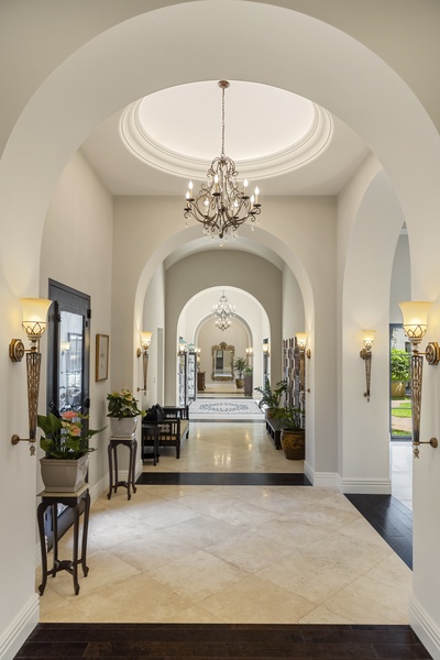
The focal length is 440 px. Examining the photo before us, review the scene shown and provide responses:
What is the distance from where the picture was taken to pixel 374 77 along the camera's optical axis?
9.07 feet

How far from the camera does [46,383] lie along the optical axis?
13.2ft

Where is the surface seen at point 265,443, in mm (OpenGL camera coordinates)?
(959, -2391, -9250)

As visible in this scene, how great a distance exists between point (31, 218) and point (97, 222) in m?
2.73

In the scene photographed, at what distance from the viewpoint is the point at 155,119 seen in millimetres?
5086

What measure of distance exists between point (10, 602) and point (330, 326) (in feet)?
16.3

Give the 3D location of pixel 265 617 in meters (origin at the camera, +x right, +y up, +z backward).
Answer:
(0.32, -2.03, -3.11)

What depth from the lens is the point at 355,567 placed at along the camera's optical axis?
12.7 ft

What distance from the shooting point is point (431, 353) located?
9.16 ft

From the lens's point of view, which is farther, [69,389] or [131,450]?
[131,450]

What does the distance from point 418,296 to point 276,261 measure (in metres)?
8.86

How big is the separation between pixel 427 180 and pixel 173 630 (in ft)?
11.2

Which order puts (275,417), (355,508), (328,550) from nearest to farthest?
1. (328,550)
2. (355,508)
3. (275,417)

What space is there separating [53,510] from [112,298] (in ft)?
11.3

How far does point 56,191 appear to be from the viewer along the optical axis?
169 inches

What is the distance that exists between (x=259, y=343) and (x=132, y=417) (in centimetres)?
1296

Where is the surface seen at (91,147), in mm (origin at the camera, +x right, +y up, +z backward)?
(-1453, 2063, -4992)

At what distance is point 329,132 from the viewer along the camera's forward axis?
4.73 metres

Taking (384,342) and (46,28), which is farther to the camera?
(384,342)

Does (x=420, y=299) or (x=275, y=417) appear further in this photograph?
(x=275, y=417)

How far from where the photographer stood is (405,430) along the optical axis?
10.1 metres

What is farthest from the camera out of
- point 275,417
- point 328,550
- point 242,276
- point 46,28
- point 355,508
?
point 242,276

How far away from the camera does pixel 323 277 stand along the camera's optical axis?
6.38 meters
